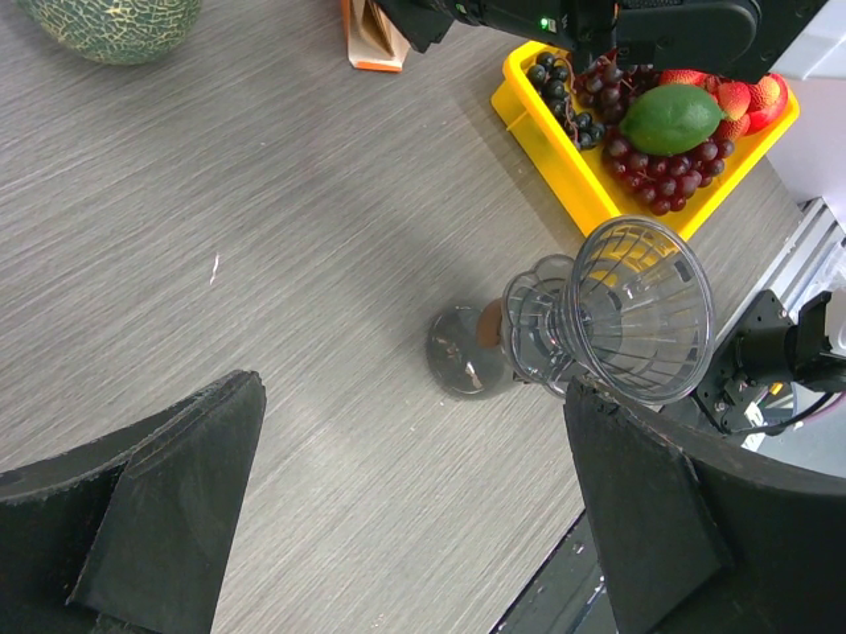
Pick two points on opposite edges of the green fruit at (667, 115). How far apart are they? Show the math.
Physical size ≈ 7.1 cm
Opposite edges: (647, 91), (694, 147)
Size in pixels = √((694 − 647)² + (147 − 91)²) = 73 px
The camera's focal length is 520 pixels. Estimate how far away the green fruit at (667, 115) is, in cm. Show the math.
Depth = focal length × physical size / size in pixels = 520 × 7.1 / 73 = 50.6 cm
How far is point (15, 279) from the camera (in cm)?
34.1
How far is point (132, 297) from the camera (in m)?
0.37
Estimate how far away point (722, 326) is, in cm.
61.1
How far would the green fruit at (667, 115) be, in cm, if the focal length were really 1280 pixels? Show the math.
Depth = focal length × physical size / size in pixels = 1280 × 7.1 / 73 = 124.5 cm
